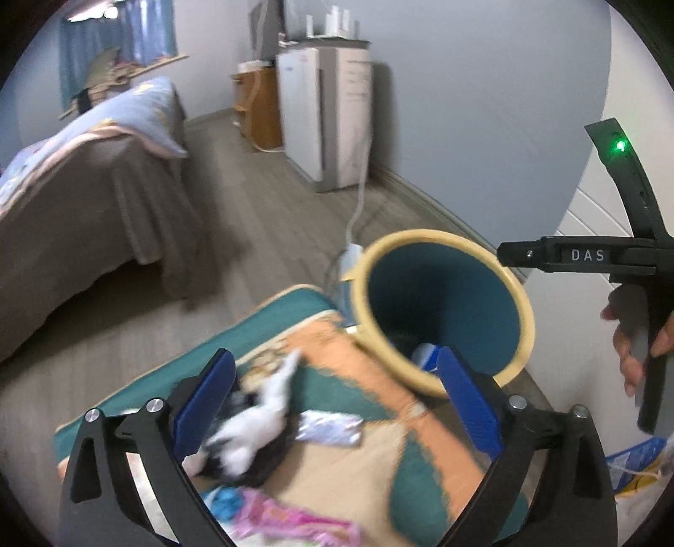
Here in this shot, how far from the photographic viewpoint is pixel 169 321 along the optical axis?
0.58 metres

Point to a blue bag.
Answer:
[636, 459]

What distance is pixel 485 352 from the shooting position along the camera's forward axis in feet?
1.23

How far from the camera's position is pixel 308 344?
289 millimetres

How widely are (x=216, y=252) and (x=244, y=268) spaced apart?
0.14m

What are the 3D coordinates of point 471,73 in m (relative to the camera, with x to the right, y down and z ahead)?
(0.351, -0.535, 0.450)

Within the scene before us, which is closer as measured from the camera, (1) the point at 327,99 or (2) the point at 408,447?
(2) the point at 408,447

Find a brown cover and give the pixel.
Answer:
[84, 211]

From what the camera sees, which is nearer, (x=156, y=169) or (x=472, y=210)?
(x=156, y=169)

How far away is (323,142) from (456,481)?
37.71 inches

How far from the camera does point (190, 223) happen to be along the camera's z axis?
674 millimetres

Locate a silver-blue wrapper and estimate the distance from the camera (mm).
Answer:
(331, 427), 219 mm

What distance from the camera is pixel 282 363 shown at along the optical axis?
272 mm

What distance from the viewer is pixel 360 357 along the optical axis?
0.28 meters

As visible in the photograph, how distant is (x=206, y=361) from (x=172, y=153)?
1.801ft

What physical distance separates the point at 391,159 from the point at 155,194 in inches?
32.26

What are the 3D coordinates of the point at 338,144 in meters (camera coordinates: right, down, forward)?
(0.005, -0.486, 0.857)

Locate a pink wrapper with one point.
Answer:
[291, 522]

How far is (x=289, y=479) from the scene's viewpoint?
0.19 metres

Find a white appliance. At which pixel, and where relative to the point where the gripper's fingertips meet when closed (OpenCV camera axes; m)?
[329,118], offset (-0.028, -0.580, 0.636)

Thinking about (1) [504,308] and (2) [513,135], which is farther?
(2) [513,135]

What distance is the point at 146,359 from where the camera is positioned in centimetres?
49.7
